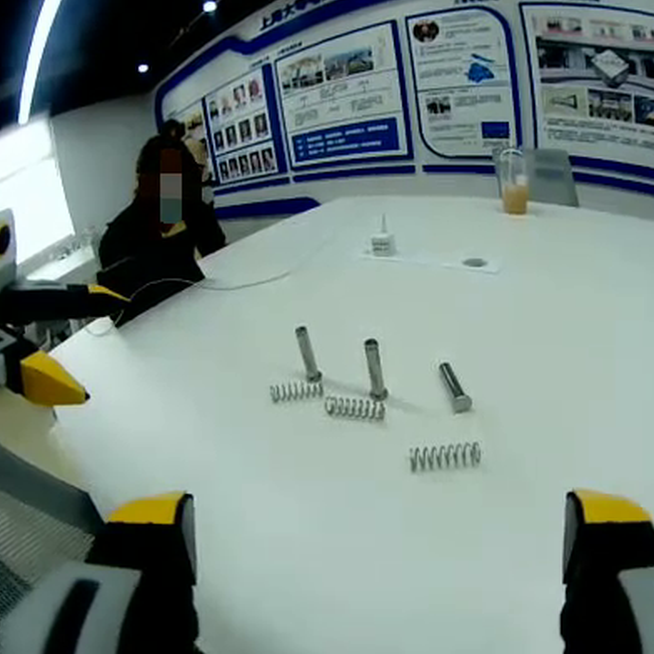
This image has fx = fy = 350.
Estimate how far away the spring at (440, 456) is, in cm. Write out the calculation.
True span ≈ 5.3 cm
Opposite edges: (409, 460), (481, 453)
Span in the image = √((481 − 409)² + (460 − 453)²) = 72 px
Distance from the camera = focal length × true span / span in the image = 350 × 5.3 / 72 = 25.8 cm
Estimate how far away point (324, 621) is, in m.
0.15
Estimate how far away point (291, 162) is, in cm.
274.8
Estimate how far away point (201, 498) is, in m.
0.23
